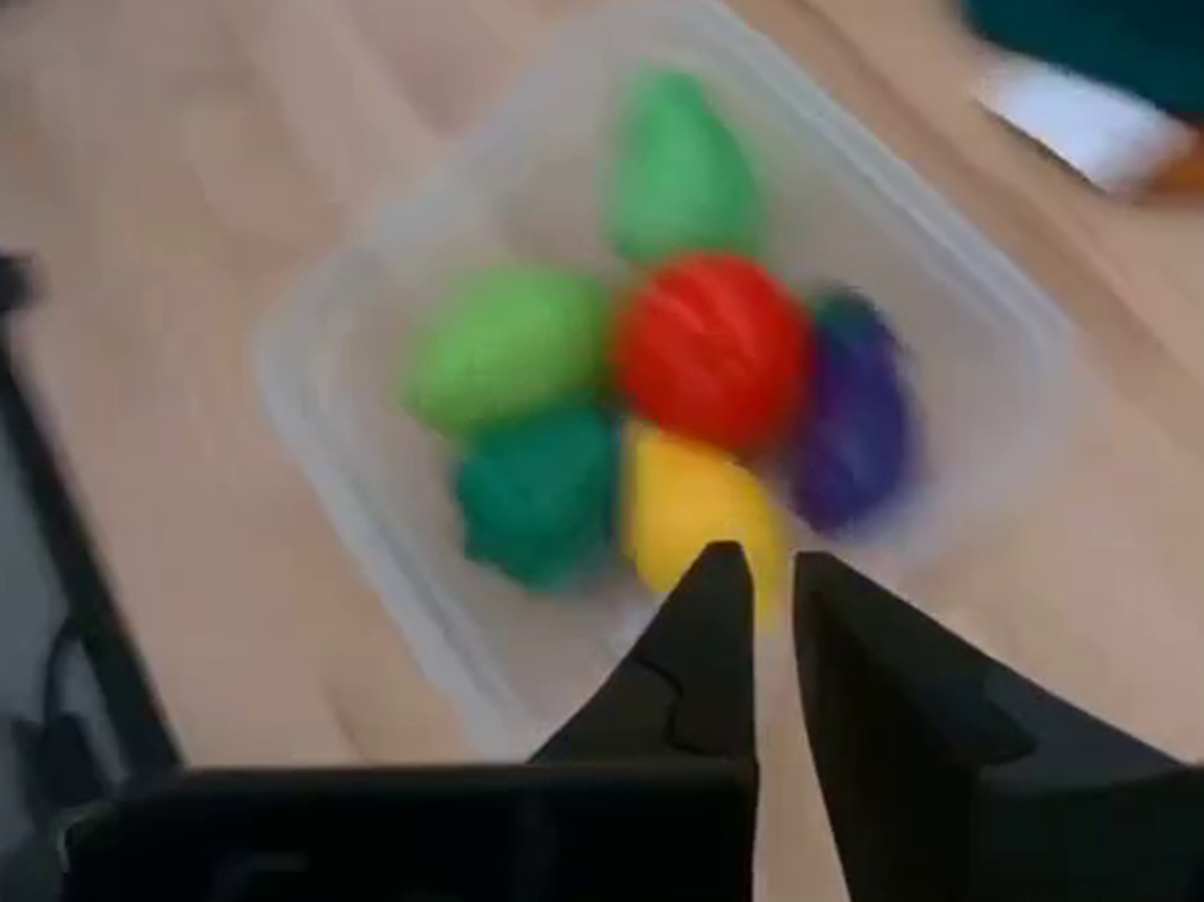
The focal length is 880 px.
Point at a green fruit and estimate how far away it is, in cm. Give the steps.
Location: (684, 190)
Edge pixels: (685, 74), (685, 249)
Size in pixels = 249 - 74 = 175 px
Actual size ≈ 5.1 cm
Depth = focal length × actual size / size in pixels = 880 × 5.1 / 175 = 25.6 cm
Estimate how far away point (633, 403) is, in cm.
25.0
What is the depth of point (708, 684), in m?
0.070
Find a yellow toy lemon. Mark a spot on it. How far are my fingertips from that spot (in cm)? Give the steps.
Where the fingertips would meet: at (760, 583), depth ≈ 10.9 cm
Yellow toy lemon: at (695, 500), depth ≈ 23.7 cm
Ahead = object depth - fingertip depth = 23.7 - 10.9 = 12.8 cm
Right of the fingertips ≈ -0.5 cm
Down from the fingertips ≈ -0.1 cm
Total distance = √(ahead² + right² + down²) = √(12.8² + (-0.5)² + (-0.1)²) = 12.8 cm
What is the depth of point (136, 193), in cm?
37.2
